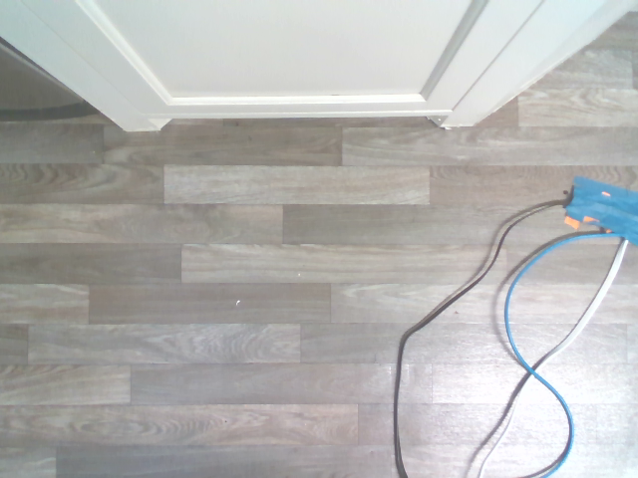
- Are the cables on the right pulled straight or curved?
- Curved
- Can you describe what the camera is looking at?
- The view looks down on a floor of grey-brown wood-look planks. A white panelled piece of furniture or door stands at the top. On the right, several cables run from a blue object with bits of orange on it.
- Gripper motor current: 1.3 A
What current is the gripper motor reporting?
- The gripper motor is reporting 1.3 A.
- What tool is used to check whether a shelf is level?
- A spirit level
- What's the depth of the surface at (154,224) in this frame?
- 102.1 cm.
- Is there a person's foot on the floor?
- No, there isn't a foot in view.
